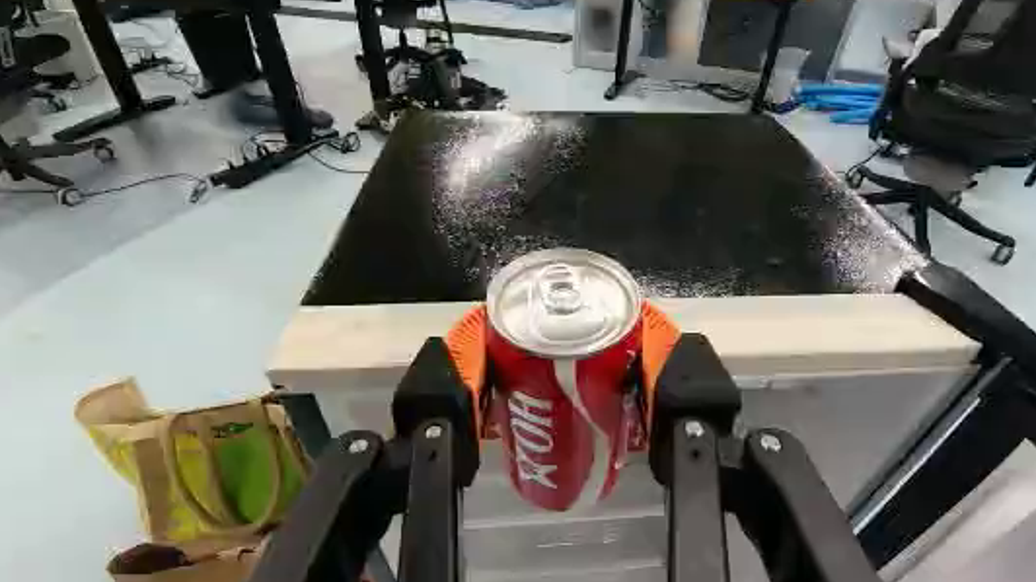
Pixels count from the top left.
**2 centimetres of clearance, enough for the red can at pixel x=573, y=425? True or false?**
false

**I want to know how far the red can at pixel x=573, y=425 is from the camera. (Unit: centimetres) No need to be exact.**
17 centimetres

